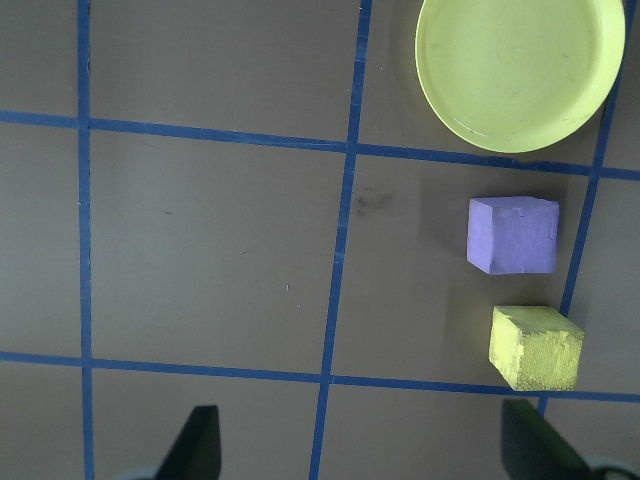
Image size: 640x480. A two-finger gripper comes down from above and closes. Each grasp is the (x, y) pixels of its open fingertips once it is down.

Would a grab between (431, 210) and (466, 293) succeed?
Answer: No

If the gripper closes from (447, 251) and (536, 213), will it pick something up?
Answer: No

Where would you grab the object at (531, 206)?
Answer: [[503, 276], [514, 185]]

